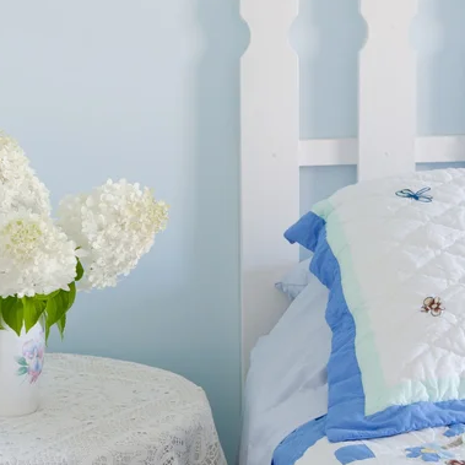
what is distance of the white ceramic vase to the camera
a: 3.13 meters
b: 2.18 meters
b
The white hydrangea bouquet — depth?
a: 3.56 meters
b: 2.00 meters
b
